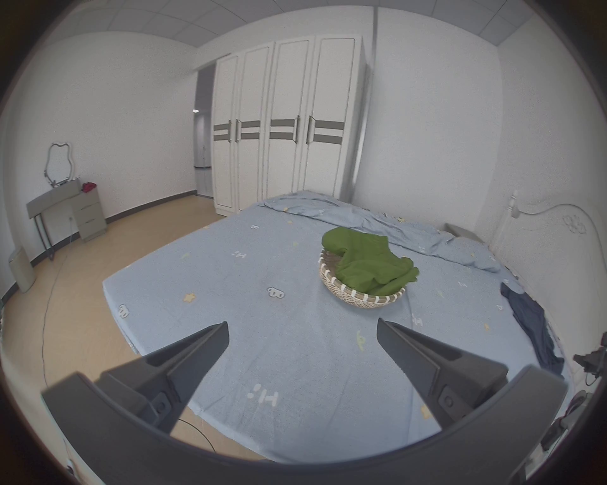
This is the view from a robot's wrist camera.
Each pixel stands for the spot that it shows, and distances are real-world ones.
(1) Distance from the spot at pixel (x=300, y=281) to the spot at pixel (x=274, y=201)?
Solution: That's roughly 780 mm.
(2) Depth reading at the spot at pixel (x=221, y=173)?
Solution: I'd say 1765 mm.
(3) Which is nearer to the camera, would you say: the spot at pixel (x=448, y=243) or the spot at pixel (x=187, y=109)?
Solution: It's the spot at pixel (x=448, y=243).
(4) Who is nearer to the camera, the spot at pixel (x=192, y=210) or the spot at pixel (x=274, y=201)?
Solution: The spot at pixel (x=274, y=201) is closer.
